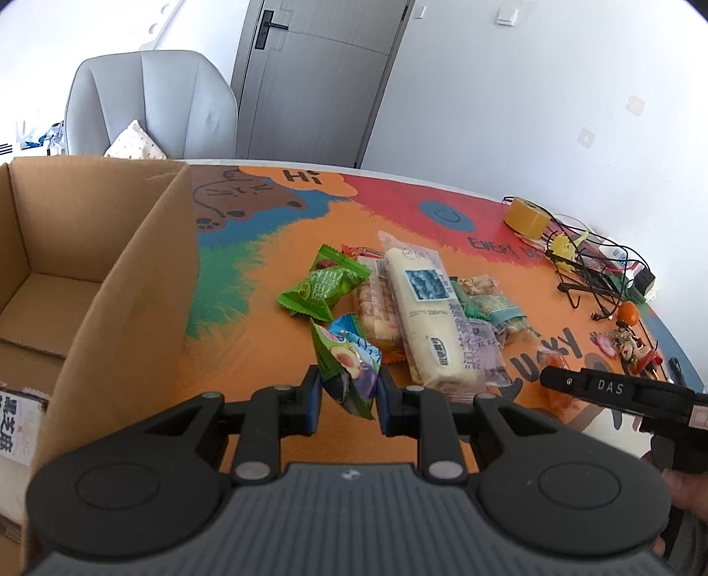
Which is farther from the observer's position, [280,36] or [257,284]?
[280,36]

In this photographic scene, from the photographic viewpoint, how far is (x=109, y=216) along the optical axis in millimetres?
162

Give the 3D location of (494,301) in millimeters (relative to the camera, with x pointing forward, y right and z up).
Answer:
(286, 135, -5)

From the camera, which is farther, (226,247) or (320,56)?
(320,56)

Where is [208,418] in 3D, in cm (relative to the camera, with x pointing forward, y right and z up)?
(7.9, -3.8, -3.3)

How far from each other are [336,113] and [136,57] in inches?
54.54

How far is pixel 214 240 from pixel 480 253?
322 millimetres

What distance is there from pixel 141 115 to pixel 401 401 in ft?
2.836

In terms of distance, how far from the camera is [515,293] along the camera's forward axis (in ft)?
1.171

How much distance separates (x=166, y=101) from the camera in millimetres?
631

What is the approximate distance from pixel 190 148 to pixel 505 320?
83.7cm

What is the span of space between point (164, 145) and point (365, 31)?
1.433m

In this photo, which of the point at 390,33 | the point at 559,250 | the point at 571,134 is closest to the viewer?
the point at 559,250

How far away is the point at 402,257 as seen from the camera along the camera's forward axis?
24.3 centimetres

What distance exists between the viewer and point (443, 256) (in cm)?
37.0

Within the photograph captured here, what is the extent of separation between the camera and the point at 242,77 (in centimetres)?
140.5

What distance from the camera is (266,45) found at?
1322 millimetres

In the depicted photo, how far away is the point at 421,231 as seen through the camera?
15.87 inches

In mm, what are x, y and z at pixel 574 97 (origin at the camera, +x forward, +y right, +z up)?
(684, 679, 598)

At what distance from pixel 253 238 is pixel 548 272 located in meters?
0.418

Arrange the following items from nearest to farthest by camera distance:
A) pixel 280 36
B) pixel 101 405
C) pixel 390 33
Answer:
pixel 101 405, pixel 280 36, pixel 390 33

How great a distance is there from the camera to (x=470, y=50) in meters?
1.040

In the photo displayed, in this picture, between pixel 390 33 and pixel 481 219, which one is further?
pixel 390 33
